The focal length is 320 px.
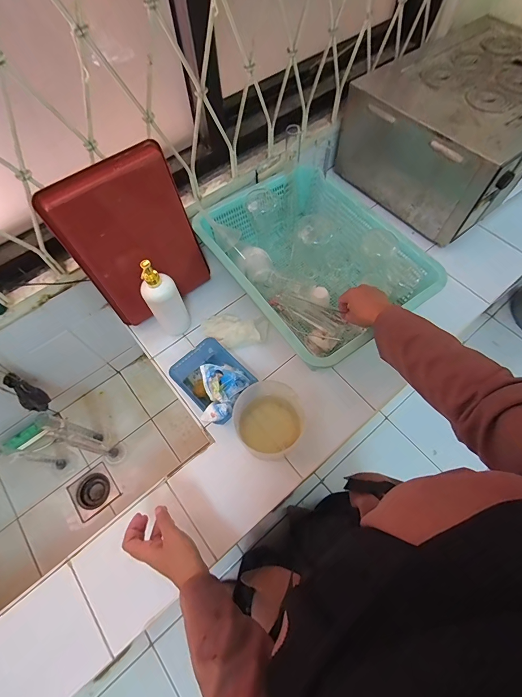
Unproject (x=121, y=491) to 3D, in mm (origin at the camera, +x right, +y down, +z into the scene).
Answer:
(-377, 385, 864)

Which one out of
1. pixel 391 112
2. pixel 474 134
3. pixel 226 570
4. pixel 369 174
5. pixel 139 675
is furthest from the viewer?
pixel 139 675

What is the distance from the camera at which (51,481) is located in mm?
876

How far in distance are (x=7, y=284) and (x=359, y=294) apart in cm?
70.5

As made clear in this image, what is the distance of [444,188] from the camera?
2.416 ft

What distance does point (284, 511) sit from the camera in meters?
1.31

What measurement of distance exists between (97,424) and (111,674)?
935mm

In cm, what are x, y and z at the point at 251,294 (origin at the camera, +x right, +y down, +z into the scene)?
(-1.9, -10.7, 64.0)

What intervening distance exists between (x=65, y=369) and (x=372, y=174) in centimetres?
100.3

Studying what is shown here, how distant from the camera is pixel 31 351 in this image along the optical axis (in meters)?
0.81

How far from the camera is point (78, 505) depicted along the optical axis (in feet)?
2.79

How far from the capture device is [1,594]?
78.7 cm

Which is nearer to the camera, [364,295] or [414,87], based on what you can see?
[364,295]

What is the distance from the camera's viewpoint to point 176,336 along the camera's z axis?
734mm

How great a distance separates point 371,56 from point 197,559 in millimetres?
1143

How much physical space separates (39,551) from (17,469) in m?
0.22

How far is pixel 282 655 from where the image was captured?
0.26m

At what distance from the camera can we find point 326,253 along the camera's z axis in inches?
30.27

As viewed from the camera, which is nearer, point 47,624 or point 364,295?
point 364,295

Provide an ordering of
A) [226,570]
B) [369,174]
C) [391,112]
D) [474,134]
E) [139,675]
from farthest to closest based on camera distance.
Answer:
[139,675]
[226,570]
[369,174]
[391,112]
[474,134]

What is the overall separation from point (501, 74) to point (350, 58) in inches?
14.87

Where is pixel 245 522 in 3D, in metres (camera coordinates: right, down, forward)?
(-0.028, 0.312, 0.575)

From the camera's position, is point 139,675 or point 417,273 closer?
point 417,273
